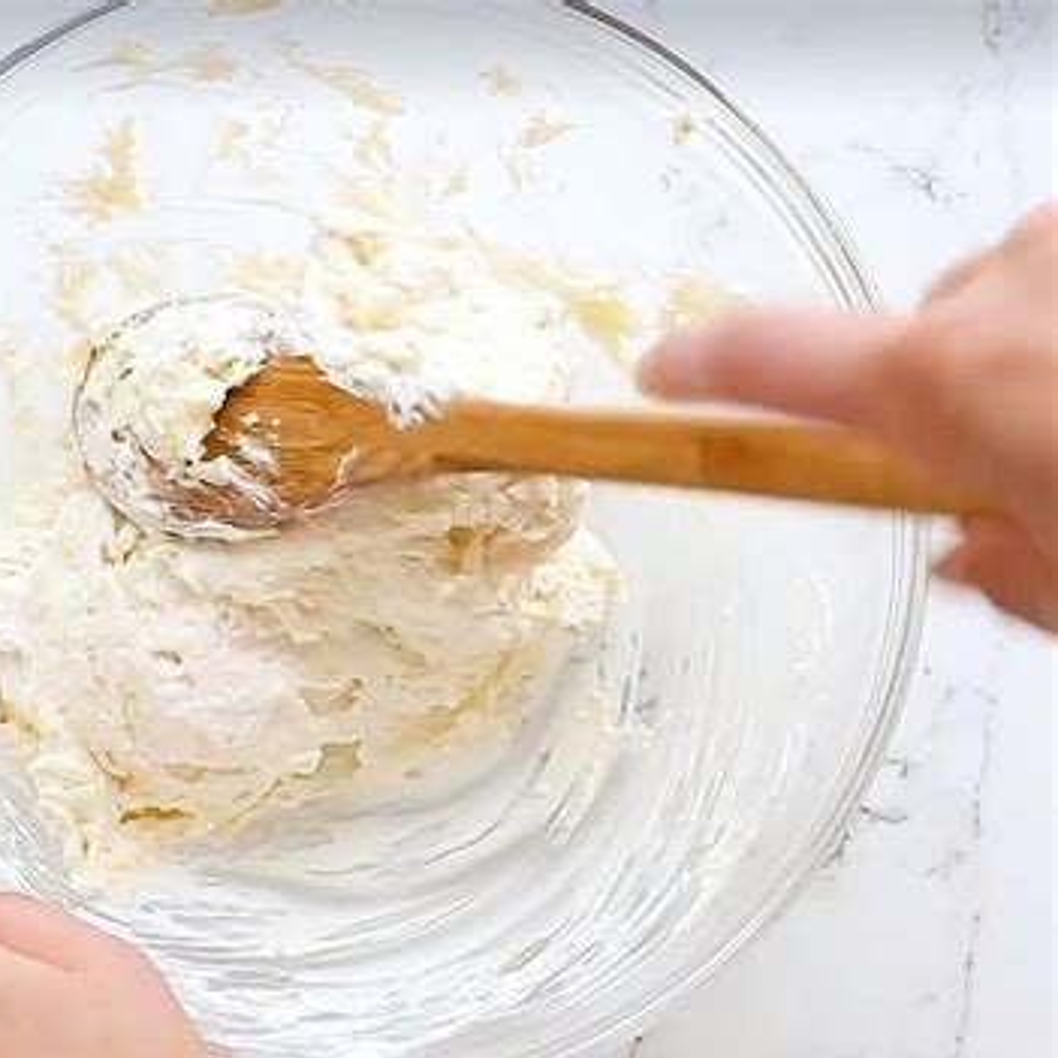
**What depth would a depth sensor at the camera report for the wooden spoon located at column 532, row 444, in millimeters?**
Seen from the camera, the wooden spoon located at column 532, row 444 lies at a depth of 721 mm.

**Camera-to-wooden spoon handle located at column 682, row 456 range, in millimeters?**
The depth at the wooden spoon handle located at column 682, row 456 is 690 mm.

